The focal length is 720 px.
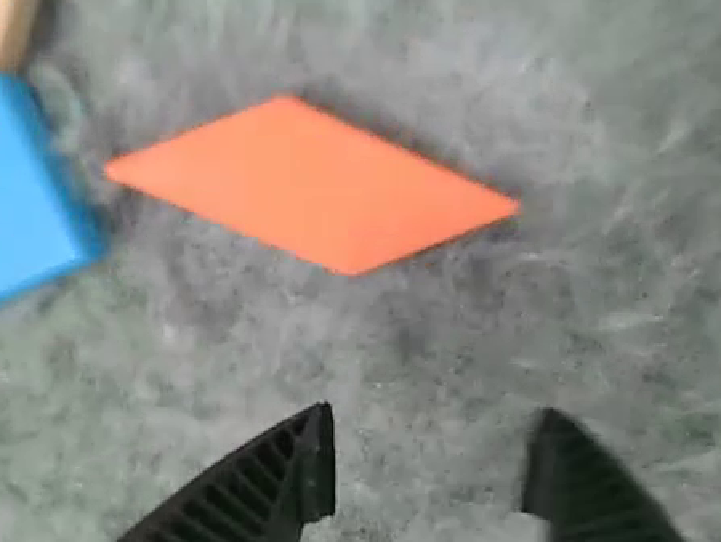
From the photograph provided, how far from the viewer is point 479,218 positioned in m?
0.140

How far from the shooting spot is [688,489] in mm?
155

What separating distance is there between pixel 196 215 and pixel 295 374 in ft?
0.123

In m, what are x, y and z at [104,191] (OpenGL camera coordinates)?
(-0.049, 0.015, -0.143)

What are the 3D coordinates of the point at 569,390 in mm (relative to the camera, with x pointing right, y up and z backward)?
(45, -25, -152)

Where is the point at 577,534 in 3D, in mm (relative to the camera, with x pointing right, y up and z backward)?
(29, -35, -93)

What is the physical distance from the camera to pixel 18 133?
0.132 m

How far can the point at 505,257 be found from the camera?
148mm

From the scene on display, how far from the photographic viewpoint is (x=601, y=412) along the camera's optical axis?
15.2 cm

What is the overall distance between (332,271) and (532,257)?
0.136ft

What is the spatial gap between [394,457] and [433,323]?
0.100 feet

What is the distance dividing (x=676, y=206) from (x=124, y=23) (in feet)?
0.374

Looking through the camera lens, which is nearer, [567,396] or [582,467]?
[582,467]

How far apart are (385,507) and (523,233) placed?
6.6 centimetres

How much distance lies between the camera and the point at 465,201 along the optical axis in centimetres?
13.9

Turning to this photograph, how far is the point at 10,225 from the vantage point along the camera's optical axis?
0.134 meters

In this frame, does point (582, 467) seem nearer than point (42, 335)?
Yes

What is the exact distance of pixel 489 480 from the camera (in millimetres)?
154

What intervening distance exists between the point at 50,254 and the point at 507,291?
0.088m

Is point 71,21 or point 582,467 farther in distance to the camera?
point 71,21

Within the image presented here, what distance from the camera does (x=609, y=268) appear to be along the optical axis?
0.488 ft
